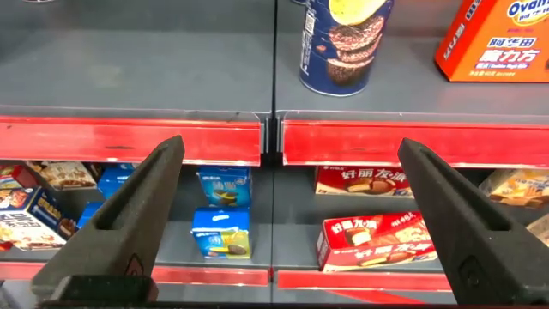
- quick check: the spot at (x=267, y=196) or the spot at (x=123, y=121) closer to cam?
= spot at (x=123, y=121)
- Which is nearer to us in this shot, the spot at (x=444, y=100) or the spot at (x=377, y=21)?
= spot at (x=377, y=21)
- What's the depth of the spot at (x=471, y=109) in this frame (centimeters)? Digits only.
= 24.7
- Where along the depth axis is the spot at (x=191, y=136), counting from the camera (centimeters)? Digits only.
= 24.4
